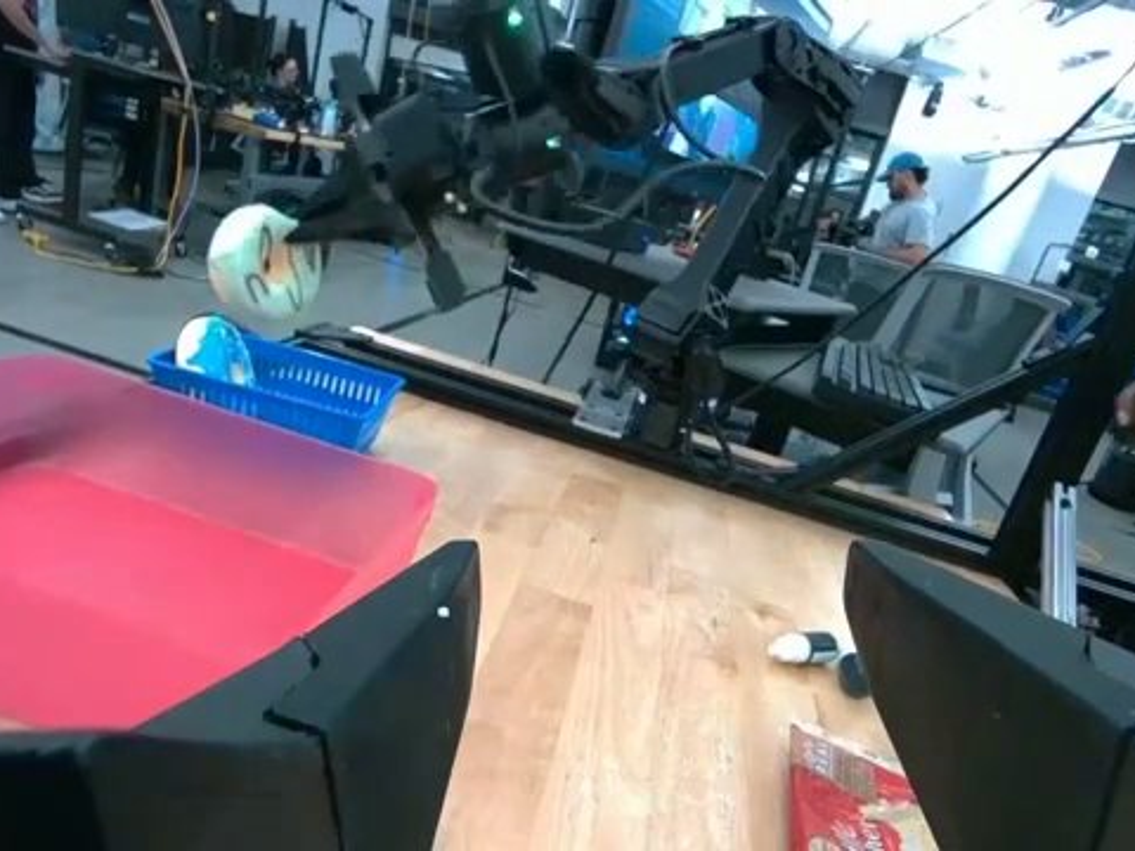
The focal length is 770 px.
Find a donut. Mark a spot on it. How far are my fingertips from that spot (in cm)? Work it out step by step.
Where the fingertips would meet: at (661, 569), depth ≈ 11.0 cm
Donut: at (258, 261), depth ≈ 50.3 cm
Ahead = object depth - fingertip depth = 50.3 - 11.0 = 39.3 cm
Right of the fingertips ≈ -22.8 cm
Down from the fingertips ≈ -13.4 cm
Distance = √(ahead² + right² + down²) = √(39.3² + (-22.8)² + (-13.4)²) = 47.4 cm
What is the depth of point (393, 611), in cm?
8.2
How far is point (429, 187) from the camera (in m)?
0.50
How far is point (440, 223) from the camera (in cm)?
53.0
